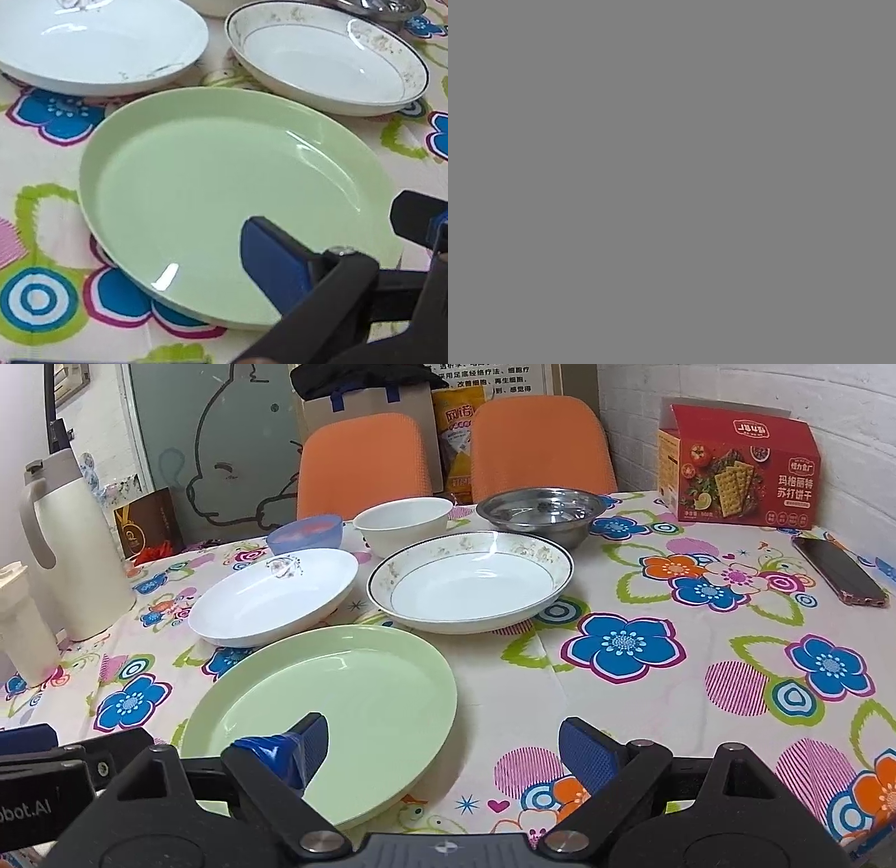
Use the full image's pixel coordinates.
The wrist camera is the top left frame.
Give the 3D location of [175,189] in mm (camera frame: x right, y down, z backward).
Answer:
(-27, 4, -283)

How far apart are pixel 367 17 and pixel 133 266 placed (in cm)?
34.7

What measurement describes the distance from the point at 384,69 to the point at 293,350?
0.40m

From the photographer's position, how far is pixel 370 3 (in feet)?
1.72

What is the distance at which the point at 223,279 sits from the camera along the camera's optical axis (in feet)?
0.80

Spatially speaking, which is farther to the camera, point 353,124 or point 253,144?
point 353,124

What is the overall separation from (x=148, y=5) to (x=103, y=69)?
91 millimetres

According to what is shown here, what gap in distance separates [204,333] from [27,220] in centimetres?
10.6

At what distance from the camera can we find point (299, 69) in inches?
16.53

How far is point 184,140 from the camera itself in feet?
1.05

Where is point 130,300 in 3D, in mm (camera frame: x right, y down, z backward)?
(-40, 54, -224)

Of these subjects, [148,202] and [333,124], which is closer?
[148,202]

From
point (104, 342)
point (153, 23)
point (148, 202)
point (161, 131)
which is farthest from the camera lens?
point (153, 23)

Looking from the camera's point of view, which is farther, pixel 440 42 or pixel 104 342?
pixel 440 42

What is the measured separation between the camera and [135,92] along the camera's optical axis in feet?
1.13

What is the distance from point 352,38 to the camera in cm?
45.6

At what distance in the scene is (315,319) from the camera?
0.265 ft

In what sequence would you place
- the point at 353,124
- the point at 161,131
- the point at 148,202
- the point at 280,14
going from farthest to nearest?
the point at 280,14
the point at 353,124
the point at 161,131
the point at 148,202

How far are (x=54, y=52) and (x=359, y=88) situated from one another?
0.25 m

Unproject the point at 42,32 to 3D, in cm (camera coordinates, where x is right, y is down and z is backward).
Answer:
(-14.7, -12.2, -38.5)

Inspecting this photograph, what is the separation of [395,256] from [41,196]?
0.19 metres

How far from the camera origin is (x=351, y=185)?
0.31 meters

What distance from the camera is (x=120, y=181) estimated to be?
0.28 metres
